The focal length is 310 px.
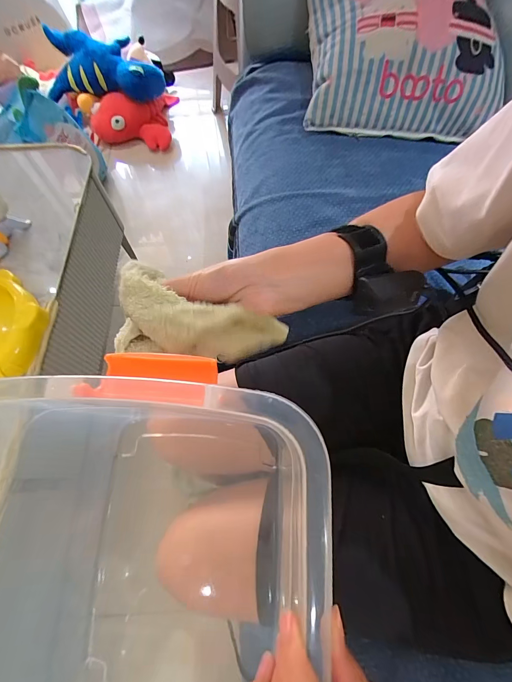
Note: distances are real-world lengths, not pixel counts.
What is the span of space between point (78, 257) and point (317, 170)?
55.0 cm

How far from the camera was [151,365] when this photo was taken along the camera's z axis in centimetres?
22.5

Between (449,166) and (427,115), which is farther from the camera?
(427,115)

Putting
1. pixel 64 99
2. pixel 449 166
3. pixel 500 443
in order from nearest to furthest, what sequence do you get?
pixel 500 443, pixel 449 166, pixel 64 99

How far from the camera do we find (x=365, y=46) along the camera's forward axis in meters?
0.539

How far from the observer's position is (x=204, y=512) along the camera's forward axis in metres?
0.354

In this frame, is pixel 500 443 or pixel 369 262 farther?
pixel 369 262

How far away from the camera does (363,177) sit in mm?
572

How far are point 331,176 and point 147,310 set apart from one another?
48.0 cm

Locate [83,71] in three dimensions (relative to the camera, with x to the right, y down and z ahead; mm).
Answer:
(-688, -1075, 1231)

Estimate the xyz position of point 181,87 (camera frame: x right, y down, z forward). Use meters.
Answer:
(-0.398, -1.358, 1.653)

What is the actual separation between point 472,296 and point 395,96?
0.436 metres

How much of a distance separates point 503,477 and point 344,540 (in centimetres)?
17.4

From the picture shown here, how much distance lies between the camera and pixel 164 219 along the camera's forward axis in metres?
1.199

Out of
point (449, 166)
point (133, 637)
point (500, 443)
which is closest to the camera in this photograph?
point (500, 443)

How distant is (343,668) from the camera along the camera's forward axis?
0.471 ft

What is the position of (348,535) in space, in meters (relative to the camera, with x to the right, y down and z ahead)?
(0.098, 0.206, 0.328)

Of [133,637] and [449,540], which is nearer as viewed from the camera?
[449,540]

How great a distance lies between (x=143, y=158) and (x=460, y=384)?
1577 mm

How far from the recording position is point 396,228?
0.286 meters

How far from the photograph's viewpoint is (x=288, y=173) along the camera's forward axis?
0.576 meters

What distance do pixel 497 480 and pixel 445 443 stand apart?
0.233 feet

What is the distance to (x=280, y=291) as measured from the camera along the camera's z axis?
0.871ft
